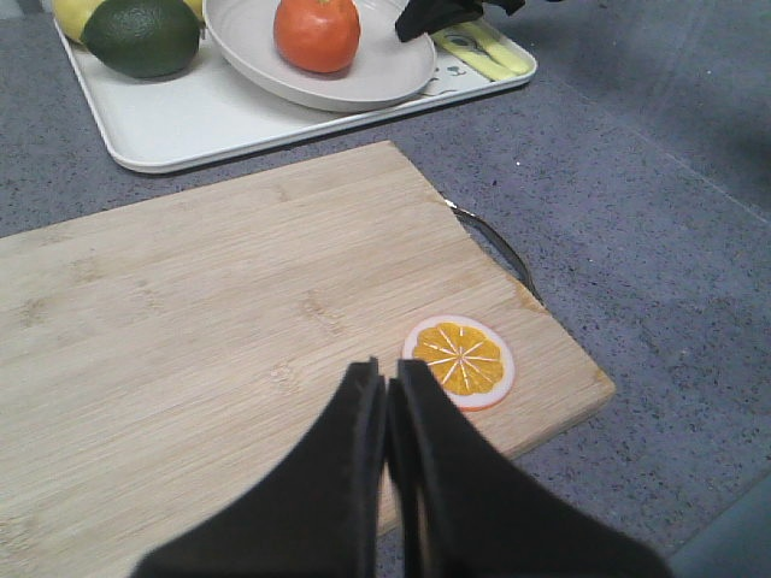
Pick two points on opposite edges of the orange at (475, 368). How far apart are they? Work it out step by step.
True span: about 5.9 cm
Edges: (423, 320), (505, 395)
Apparent span = sqrt((505 - 423)^2 + (395 - 320)^2) = 111 px
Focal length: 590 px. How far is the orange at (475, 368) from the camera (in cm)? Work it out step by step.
Distance = focal length * true span / apparent span = 590 * 5.9 / 111 = 31.4 cm
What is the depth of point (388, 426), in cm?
11.3
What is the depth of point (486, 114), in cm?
50.7
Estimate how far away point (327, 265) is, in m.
0.35
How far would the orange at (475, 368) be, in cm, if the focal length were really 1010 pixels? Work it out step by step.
Distance = focal length * true span / apparent span = 1010 * 5.9 / 111 = 53.7 cm
